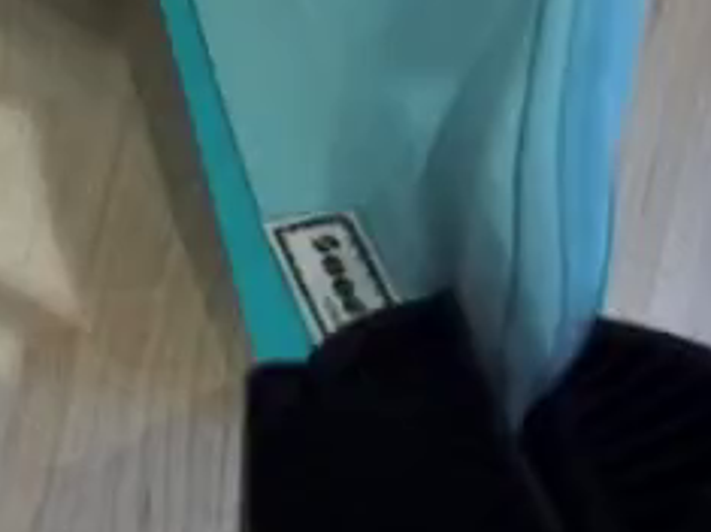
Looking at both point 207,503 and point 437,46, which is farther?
point 207,503

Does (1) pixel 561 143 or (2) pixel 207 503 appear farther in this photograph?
(2) pixel 207 503

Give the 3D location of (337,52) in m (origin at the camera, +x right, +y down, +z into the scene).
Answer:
(-0.003, -0.036, 0.188)

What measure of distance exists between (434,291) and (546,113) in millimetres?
34

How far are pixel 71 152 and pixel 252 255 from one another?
5.3cm

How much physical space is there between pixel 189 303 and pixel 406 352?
8.8 centimetres

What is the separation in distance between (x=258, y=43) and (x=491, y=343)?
2.62 inches

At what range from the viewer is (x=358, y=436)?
0.150 metres

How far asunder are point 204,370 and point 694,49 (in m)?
0.142

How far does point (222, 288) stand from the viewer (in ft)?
0.810

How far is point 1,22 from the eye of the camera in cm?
22.5

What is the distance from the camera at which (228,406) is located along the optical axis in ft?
0.820

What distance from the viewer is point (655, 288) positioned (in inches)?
11.13

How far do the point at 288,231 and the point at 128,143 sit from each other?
54 millimetres

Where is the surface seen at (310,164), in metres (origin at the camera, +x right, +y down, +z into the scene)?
(-0.008, -0.018, 0.196)

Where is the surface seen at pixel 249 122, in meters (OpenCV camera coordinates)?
(-0.020, -0.026, 0.200)

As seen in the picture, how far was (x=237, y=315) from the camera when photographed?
249 mm

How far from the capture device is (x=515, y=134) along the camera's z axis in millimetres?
175

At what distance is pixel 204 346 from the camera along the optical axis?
24.7cm

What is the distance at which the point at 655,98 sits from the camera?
10.90 inches
